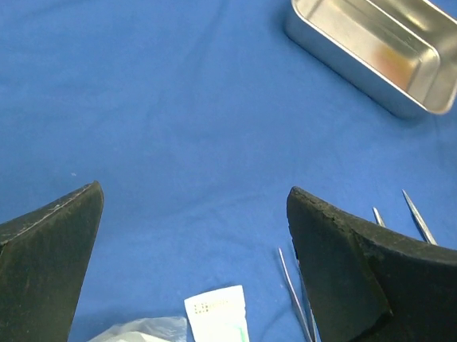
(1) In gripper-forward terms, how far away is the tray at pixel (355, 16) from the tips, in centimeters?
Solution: 35.9 centimeters.
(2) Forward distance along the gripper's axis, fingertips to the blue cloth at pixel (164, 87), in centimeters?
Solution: 20.8 centimeters.
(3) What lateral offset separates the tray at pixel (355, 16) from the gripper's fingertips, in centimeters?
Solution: 22.9 centimeters right.
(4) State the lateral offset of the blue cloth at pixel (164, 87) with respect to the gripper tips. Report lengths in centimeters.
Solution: 3.7 centimeters left.
